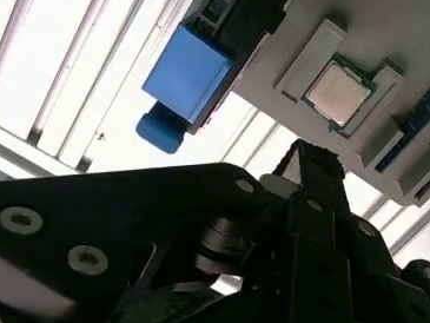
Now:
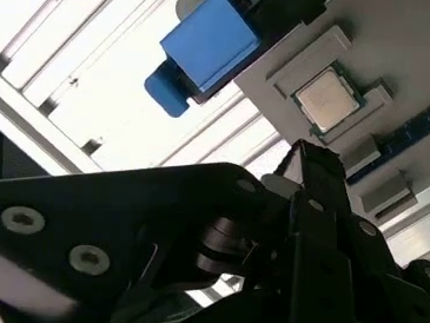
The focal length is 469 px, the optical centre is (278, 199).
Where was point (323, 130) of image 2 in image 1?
[341, 124]
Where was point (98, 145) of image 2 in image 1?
hidden
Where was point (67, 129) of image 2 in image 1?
hidden
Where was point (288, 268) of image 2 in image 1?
on the gripper
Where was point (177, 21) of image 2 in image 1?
hidden
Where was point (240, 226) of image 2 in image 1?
moved
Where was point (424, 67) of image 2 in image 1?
[428, 35]
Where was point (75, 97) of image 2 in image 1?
[105, 150]
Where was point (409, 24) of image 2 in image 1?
out of view
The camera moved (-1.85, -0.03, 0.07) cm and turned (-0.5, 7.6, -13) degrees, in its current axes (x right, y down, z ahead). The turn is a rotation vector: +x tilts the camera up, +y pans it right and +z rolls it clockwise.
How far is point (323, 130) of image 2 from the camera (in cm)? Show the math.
In image 1: (341, 124)
Lens distortion: small
Corrected for the turn = (341, 124) rotated by (0.5, -7.6, 13) degrees = (295, 130)
Parallax in x = 295 − 323 = -28 px
Pixels from centre = 295 − 278 = 17 px
Depth = (focal length × move right − pixels from centre × move ahead) / parallax = (469 × (-1.85) − 17 × 0.07) / (-28) = (-867.65 − 1.19) / (-28) = -868.84 / (-28) = 31.0 cm
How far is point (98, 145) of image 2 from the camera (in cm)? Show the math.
In image 1: hidden, so can't triangulate
Estimated depth ≈ 34.6 cm
